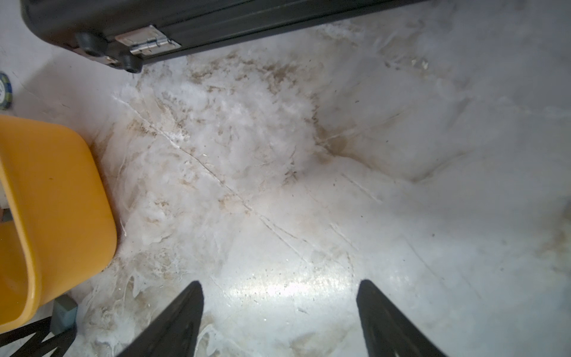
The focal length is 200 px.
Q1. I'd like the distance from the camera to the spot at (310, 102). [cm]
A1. 13.6

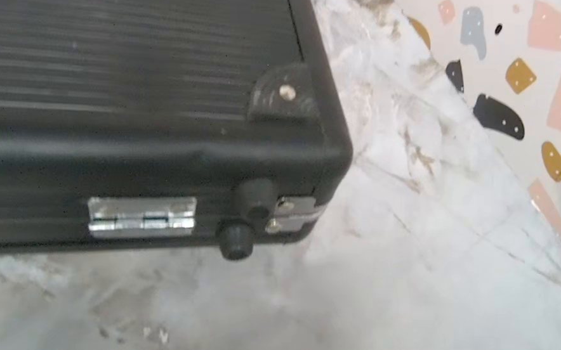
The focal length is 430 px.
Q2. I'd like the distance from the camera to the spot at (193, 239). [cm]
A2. 16.3

